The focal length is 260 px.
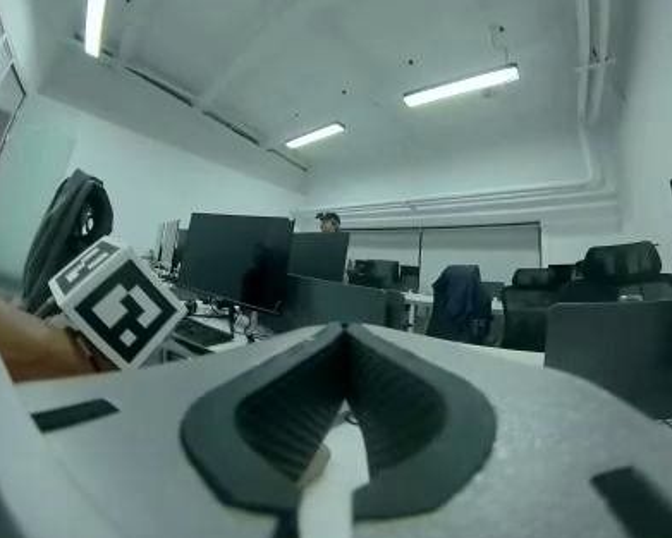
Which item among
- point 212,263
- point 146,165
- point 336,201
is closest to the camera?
point 212,263

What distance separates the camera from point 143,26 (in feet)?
6.13

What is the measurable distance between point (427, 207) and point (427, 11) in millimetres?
2458

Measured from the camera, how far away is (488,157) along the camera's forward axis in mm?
2981

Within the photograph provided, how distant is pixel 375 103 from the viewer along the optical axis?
3.12 metres

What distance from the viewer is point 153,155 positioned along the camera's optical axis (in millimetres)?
3389

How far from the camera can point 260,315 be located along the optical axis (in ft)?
3.70

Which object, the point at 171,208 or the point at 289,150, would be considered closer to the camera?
the point at 171,208

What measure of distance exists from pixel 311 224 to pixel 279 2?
12.787 feet

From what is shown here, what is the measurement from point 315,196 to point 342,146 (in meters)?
1.25

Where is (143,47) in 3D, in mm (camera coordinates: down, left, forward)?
(-2830, 2746, 2229)

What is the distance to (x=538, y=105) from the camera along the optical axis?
2.34 meters

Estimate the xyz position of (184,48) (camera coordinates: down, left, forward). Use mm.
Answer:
(-2740, 2068, 2325)

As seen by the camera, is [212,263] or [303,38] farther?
[303,38]

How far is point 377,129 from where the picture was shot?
376.6 centimetres

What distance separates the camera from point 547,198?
246.2cm

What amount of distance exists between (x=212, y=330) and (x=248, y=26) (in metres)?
3.07

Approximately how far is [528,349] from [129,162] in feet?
17.53

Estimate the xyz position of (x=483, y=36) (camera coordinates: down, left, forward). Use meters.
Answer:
(-2.196, -1.497, 1.666)

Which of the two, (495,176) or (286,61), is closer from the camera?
(286,61)

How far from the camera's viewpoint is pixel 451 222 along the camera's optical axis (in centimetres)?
353.7

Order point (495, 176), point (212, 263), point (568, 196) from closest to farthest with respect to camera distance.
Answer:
point (212, 263)
point (568, 196)
point (495, 176)

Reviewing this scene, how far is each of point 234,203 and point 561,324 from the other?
192.26 inches
